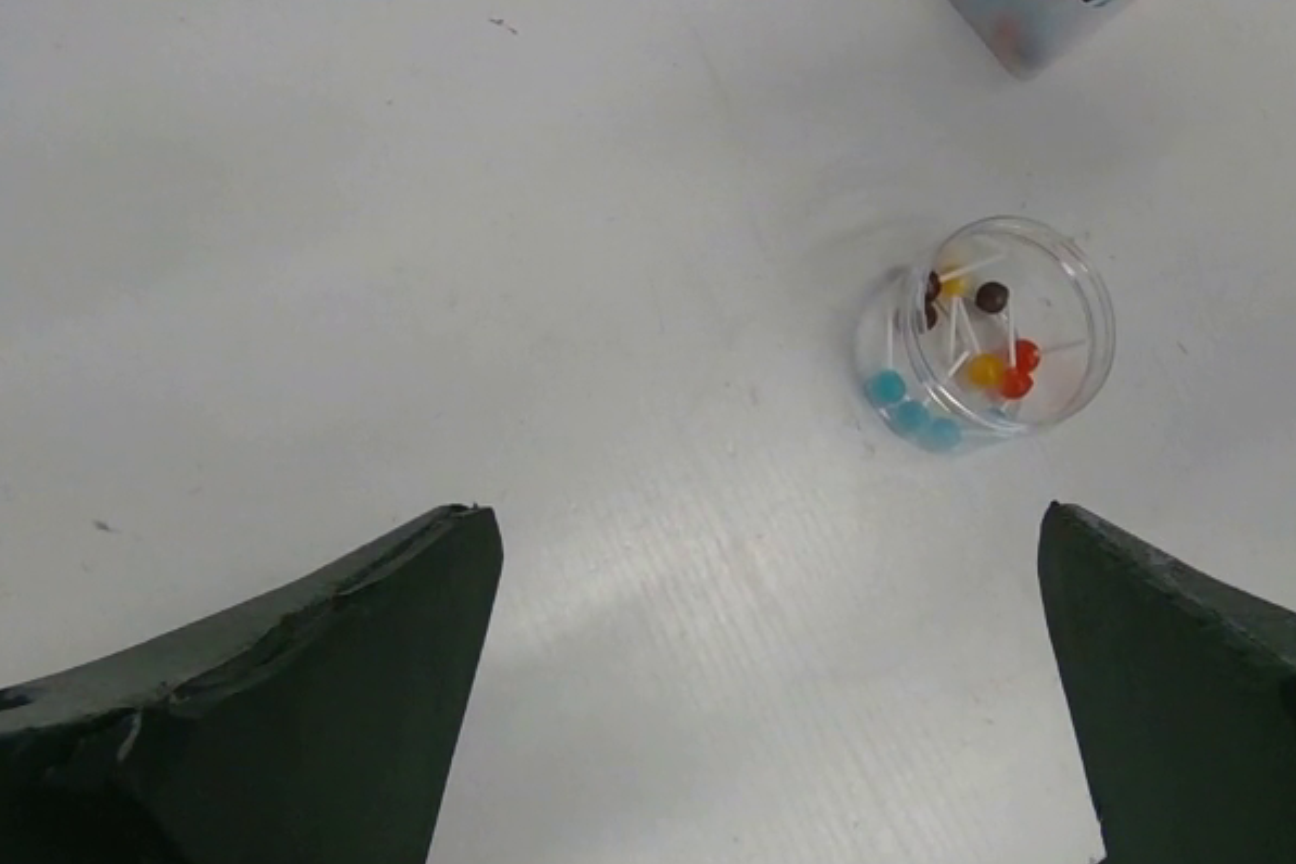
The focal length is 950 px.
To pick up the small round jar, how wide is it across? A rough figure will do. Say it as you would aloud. Three inches.
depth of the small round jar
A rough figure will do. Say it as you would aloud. Sixteen inches.
